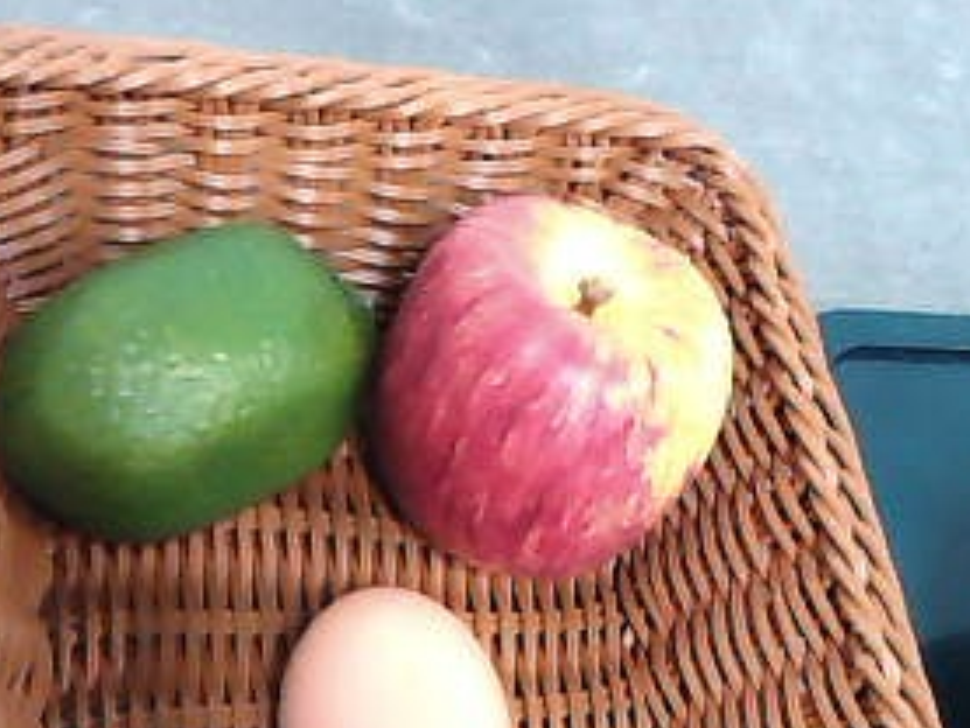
[request] If I want to set a napkin beside the egg at (393, 719) on the side facing the red-yellow apple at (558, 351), which side of the egg at (393, 719) is that in the image, left or right?
[reply] Right.
[request] Turn the picture upside down. Is the red-yellow apple now to the left or right of the egg at (393, 719)?
[reply] Left.
[request] Measuring distance in pixels from the image's bottom edge, which of the red-yellow apple or the egg at (393, 719) is farther?
[reply] The red-yellow apple.
[request] If the left and right halves of the photo were swapped, would the part of the basket at (54, 694) end up in the right half?
[reply] Yes.
